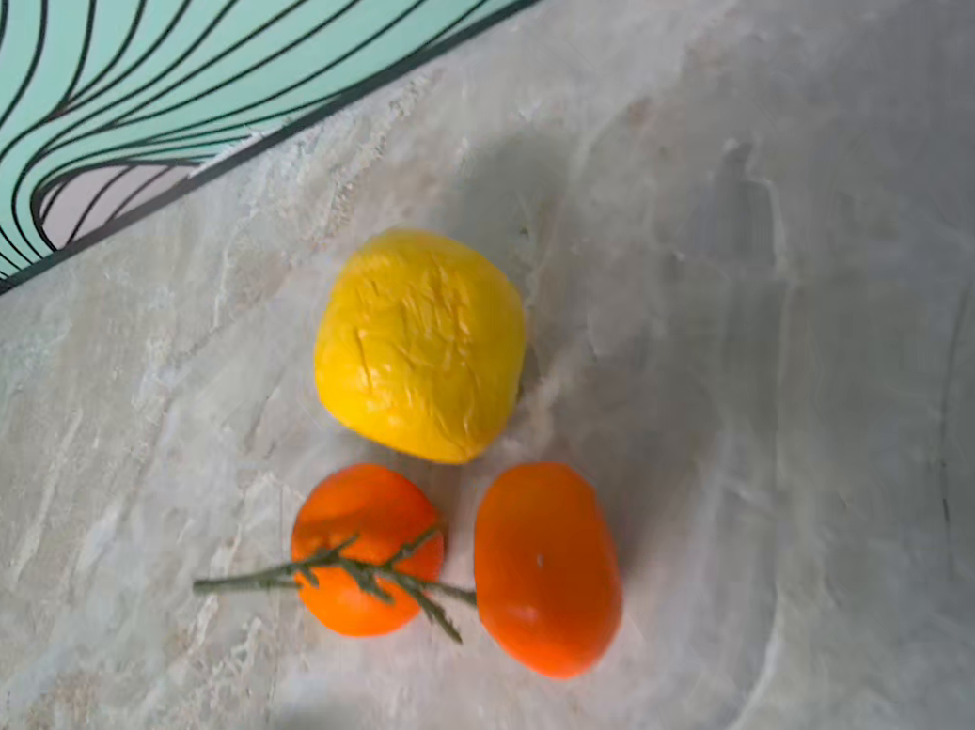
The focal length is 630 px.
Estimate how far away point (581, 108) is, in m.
0.19
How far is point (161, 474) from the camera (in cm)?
24.3
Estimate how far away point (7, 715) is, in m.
0.26
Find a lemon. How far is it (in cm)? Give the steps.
Pixel: (423, 327)
Edge pixels: (390, 446), (458, 242)
Span in pixels = sqrt((458 - 390)^2 + (446 - 242)^2) = 215 px
Physical span ≈ 4.8 cm
Distance = focal length * physical span / span in pixels = 630 * 4.8 / 215 = 14.1 cm
